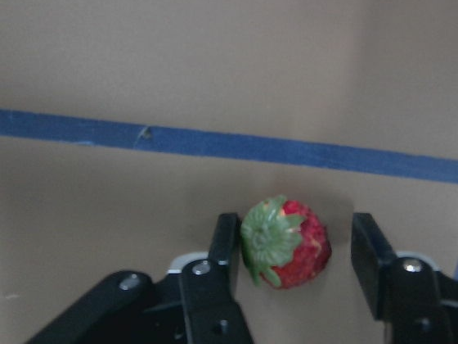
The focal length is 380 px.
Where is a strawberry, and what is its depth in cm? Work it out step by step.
Position in the image: (286, 247)
Opposite edges: (270, 198), (297, 285)
Size in pixels = √((297 − 270)² + (285 − 198)²) = 91 px
Real size ≈ 3.1 cm
Distance = focal length × real size ÷ size in pixels = 380 × 3.1 ÷ 91 = 12.9 cm
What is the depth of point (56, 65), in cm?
13.1
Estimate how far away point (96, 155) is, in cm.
14.0
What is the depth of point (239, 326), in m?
0.080
